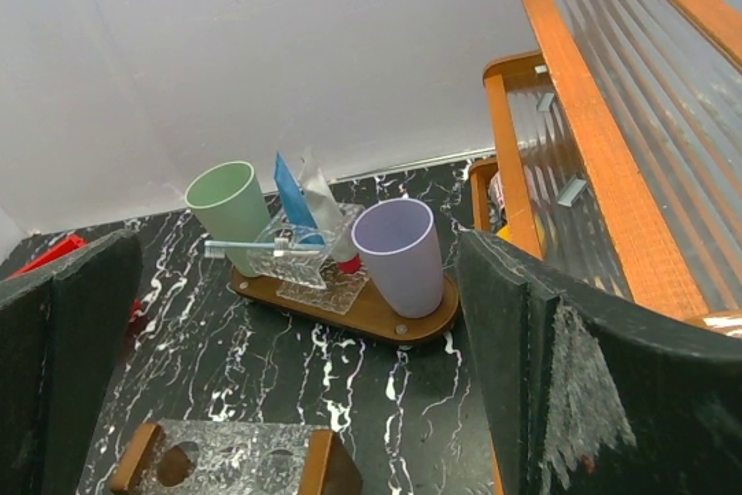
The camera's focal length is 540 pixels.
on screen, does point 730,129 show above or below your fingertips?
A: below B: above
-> B: above
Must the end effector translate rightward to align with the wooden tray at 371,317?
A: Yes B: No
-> A: Yes
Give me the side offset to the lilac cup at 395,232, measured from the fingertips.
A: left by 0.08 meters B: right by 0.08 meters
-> B: right by 0.08 meters
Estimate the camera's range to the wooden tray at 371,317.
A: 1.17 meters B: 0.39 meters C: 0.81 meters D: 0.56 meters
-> D: 0.56 meters
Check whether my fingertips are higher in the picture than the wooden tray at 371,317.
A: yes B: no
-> A: yes
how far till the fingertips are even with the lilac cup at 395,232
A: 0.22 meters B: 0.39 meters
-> A: 0.22 meters
